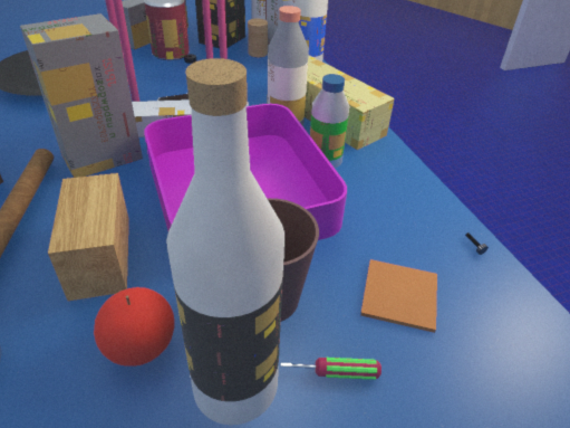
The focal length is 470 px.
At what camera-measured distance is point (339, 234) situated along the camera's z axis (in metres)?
0.583

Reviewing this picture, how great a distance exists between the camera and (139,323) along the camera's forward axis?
1.344 feet

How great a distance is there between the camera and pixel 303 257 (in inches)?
16.31

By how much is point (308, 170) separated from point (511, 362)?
0.349 meters

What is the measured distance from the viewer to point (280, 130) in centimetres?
72.9

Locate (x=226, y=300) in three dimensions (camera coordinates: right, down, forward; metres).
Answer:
(-0.036, 0.053, 0.295)

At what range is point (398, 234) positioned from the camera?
0.586 meters

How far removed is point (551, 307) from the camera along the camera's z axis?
1.666 ft

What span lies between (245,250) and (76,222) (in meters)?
0.273

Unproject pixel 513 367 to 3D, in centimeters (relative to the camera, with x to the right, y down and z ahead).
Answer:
(22.1, 14.8, 45.4)

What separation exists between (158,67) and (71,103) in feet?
1.183

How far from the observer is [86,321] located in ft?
1.573

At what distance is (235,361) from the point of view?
13.49 inches

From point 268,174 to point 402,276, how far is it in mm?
241

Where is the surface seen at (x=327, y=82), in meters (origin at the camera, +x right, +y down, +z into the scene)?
(0.055, -0.172, 0.607)

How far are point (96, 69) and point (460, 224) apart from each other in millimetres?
494

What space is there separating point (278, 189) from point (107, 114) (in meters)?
0.242

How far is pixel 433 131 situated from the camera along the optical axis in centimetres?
231.0
